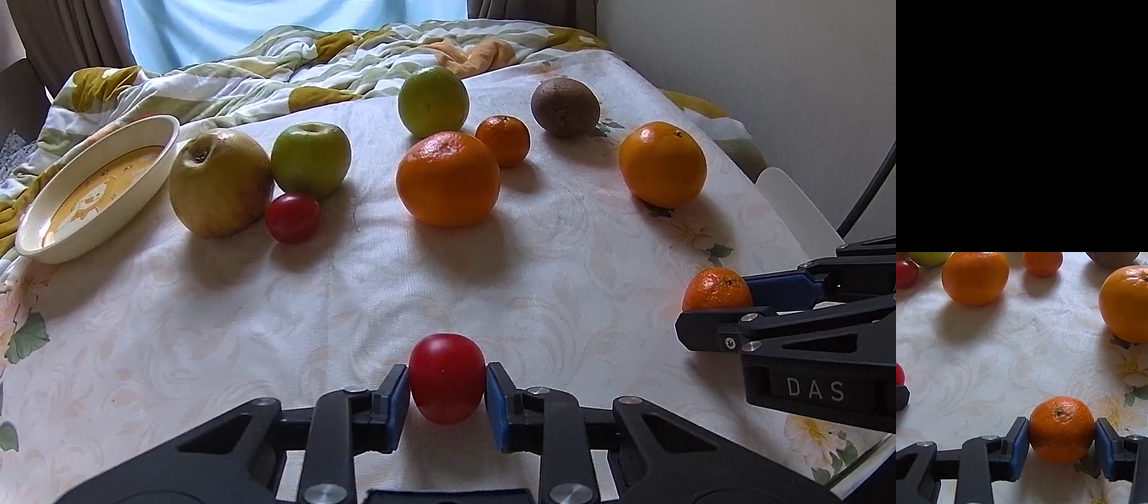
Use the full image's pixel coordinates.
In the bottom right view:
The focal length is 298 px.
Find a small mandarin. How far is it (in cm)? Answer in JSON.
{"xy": [1061, 434], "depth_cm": 13.2}
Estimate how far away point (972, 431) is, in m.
0.17
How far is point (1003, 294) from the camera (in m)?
0.25
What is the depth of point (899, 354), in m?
0.21
